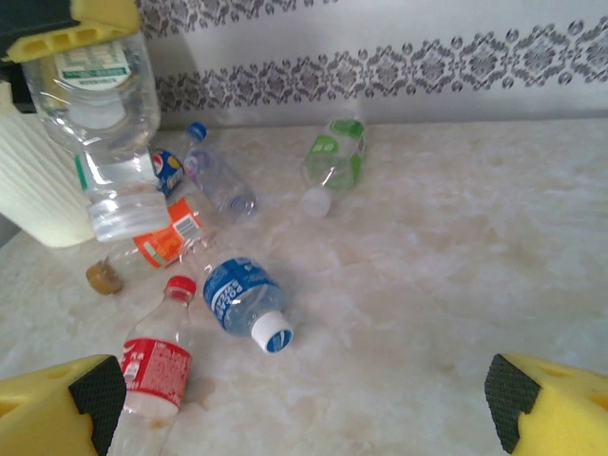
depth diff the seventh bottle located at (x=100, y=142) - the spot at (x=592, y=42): -20.4 cm
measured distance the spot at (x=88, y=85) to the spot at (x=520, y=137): 45.4 cm
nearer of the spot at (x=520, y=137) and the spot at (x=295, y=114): The spot at (x=520, y=137)
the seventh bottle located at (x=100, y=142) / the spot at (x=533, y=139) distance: 45.4 cm
